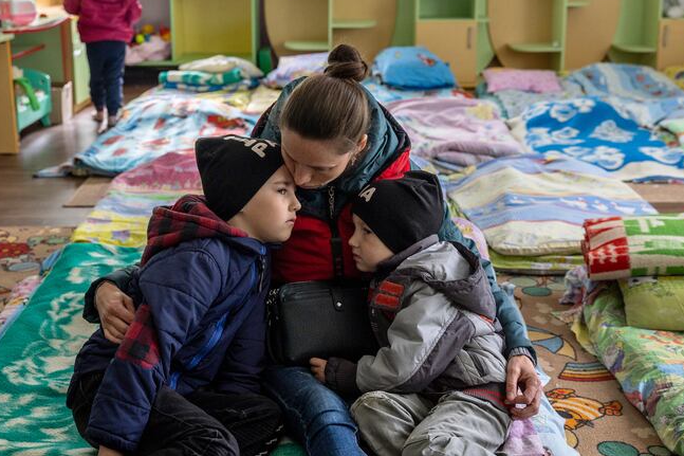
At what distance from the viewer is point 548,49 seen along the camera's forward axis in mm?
6266

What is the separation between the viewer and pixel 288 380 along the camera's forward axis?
5.78ft

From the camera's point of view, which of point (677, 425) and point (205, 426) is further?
point (677, 425)

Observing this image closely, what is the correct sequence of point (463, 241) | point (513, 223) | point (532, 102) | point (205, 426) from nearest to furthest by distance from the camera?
point (205, 426)
point (463, 241)
point (513, 223)
point (532, 102)

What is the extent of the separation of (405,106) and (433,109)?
0.16 meters

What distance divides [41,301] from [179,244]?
0.92 metres

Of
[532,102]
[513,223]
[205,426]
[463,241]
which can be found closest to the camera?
[205,426]

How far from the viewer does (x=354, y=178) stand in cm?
195

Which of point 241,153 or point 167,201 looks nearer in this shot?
point 241,153

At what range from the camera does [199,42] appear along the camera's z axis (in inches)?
284

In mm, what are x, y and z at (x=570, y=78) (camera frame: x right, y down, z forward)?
(1427, -932, 6017)

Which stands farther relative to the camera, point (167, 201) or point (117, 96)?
point (117, 96)

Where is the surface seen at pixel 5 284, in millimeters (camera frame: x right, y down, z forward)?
(-1116, 186, 3176)

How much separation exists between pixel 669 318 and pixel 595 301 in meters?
0.26

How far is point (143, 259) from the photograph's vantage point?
1759mm

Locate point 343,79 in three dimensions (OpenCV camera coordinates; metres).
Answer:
(0.00, -0.28, 1.84)

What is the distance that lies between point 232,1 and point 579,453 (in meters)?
5.58

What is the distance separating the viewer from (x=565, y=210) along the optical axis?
11.5 feet

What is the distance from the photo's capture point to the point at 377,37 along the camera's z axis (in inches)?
254

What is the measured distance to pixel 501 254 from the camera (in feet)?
10.8

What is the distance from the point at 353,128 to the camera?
179cm

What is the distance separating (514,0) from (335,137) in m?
4.97

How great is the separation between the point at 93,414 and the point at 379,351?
1.70 feet
